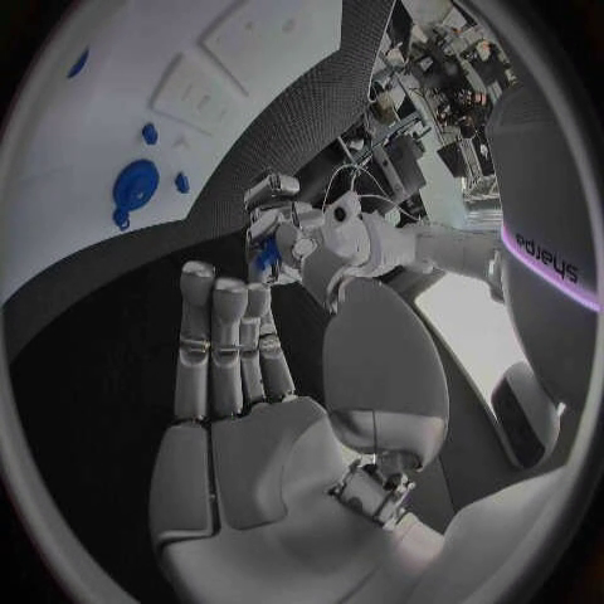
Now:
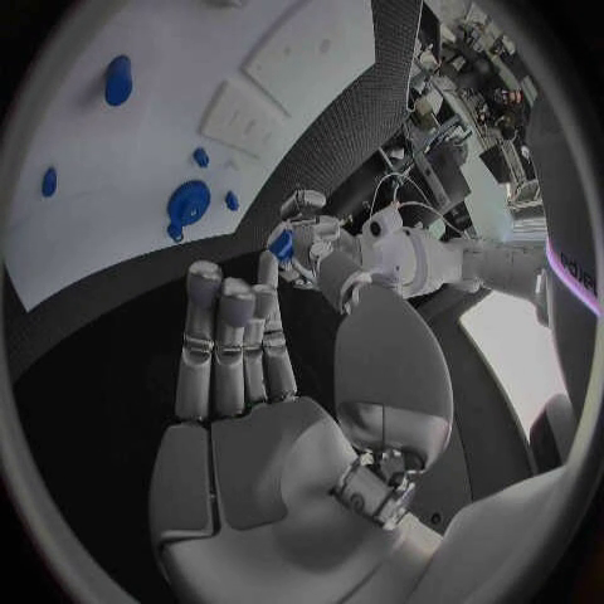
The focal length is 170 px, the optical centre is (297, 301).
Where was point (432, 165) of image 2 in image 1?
[389, 157]
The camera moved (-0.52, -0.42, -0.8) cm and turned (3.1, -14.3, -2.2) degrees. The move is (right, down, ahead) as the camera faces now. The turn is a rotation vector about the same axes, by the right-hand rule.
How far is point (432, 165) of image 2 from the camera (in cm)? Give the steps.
In image 1: (389, 157)
Lens distortion: too large to triangulate
Estimated depth ~ 72.4 cm
